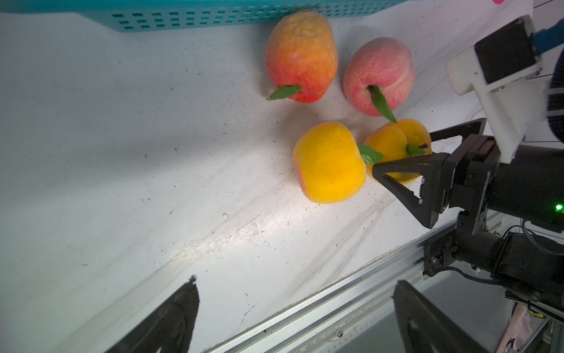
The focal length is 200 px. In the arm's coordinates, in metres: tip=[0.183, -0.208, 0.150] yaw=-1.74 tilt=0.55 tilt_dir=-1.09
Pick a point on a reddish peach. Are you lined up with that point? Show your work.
Reddish peach: at (380, 65)
Going straight down, the gripper lands at: (235, 210)
Error right in the image ≈ 0.131 m
Error up in the image ≈ 0.136 m
Image right, in the arm's axes = (cos(yaw), sin(yaw)) = (cos(-1.74), sin(-1.74)) = (-0.168, -0.986)
Image up, in the arm's axes = (-sin(yaw), cos(yaw)) = (0.986, -0.168)
Move = error right * image right + error up * image up = 0.131 * (-0.168, -0.986) + 0.136 * (0.986, -0.168) = (0.112, -0.152) m
Target = tip + move = (0.183, -0.208) + (0.112, -0.152) = (0.295, -0.360) m
Length of the move = sqrt(0.112^2 + (-0.152)^2) = 0.189 m
Lined up (within 0.02 m)? 0.189 >= 0.02, so no
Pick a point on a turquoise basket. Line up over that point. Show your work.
Turquoise basket: at (255, 13)
Going straight down, the gripper lands at: (235, 210)
Error right in the image ≈ 0.017 m
Error up in the image ≈ 0.167 m
Image right, in the arm's axes = (cos(yaw), sin(yaw)) = (cos(-1.74), sin(-1.74)) = (-0.168, -0.986)
Image up, in the arm's axes = (-sin(yaw), cos(yaw)) = (0.986, -0.168)
Move = error right * image right + error up * image up = 0.017 * (-0.168, -0.986) + 0.167 * (0.986, -0.168) = (0.162, -0.045) m
Target = tip + move = (0.183, -0.208) + (0.162, -0.045) = (0.345, -0.253) m
Length of the move = sqrt(0.162^2 + (-0.045)^2) = 0.168 m
Already lined up (within 0.02 m)? 0.168 >= 0.02, so no
